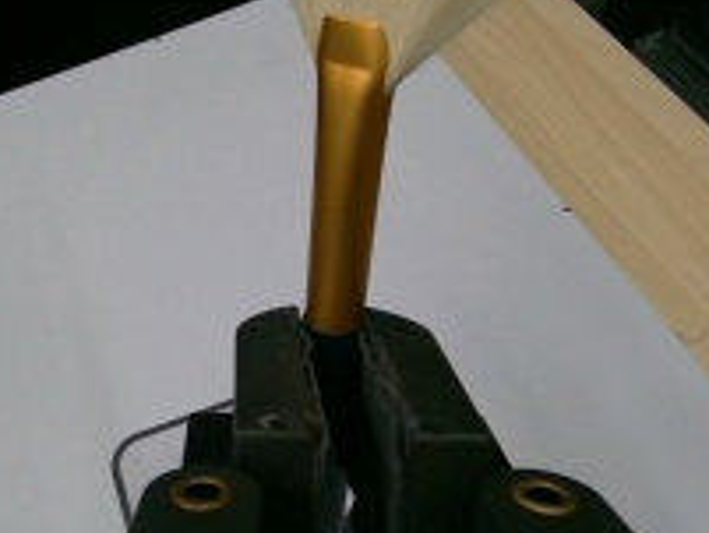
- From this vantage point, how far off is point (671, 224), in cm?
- 36.5 cm
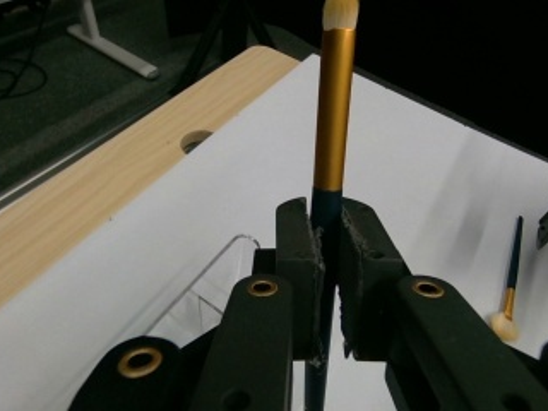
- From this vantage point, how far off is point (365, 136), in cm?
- 47.2 cm
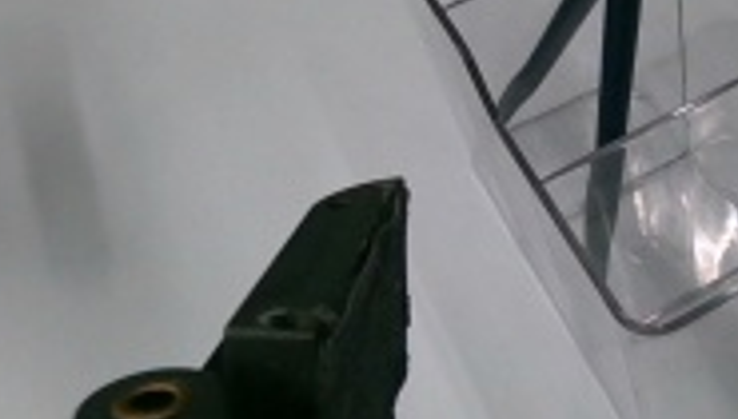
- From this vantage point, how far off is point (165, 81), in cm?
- 35.4 cm
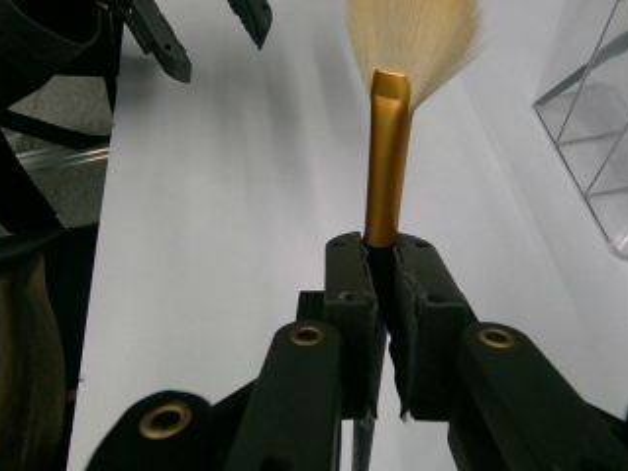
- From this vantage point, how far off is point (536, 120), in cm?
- 27.9 cm
